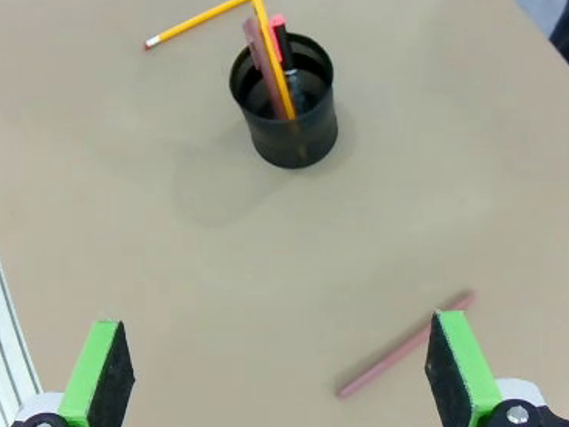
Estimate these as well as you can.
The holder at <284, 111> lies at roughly 18 in from the camera.
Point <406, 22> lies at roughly 22 in from the camera.
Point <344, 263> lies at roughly 19 in from the camera.
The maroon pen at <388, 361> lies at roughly 18 in from the camera.
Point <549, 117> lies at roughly 20 in from the camera.
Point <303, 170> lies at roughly 20 in from the camera.
